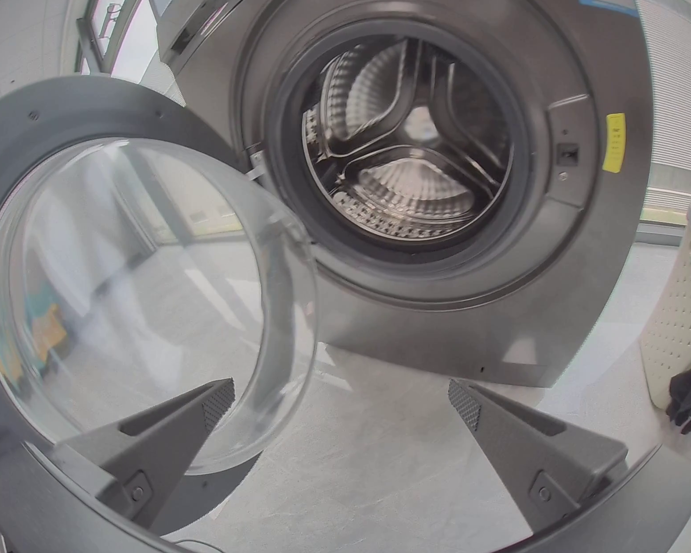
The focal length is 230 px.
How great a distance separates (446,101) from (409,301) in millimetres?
389

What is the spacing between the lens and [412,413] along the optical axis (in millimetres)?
445

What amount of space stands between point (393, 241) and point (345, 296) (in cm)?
13.5

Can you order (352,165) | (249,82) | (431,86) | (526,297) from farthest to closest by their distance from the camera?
1. (352,165)
2. (431,86)
3. (526,297)
4. (249,82)

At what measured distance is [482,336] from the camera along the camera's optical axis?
34.2 centimetres

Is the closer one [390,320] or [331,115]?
[390,320]

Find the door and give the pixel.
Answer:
[123, 280]

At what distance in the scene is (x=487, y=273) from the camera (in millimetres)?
268

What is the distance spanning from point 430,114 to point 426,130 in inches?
1.43

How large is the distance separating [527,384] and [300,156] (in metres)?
0.60

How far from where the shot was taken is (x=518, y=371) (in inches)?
14.18

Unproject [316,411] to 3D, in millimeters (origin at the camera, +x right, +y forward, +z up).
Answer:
(-66, 510, -329)

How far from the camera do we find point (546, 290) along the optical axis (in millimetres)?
236

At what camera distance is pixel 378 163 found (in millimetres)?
518

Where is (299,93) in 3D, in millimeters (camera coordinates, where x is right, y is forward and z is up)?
(-53, 219, 214)

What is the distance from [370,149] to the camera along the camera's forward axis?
1.654 ft

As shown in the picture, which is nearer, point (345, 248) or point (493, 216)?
point (493, 216)

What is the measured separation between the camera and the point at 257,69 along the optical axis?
0.658 ft
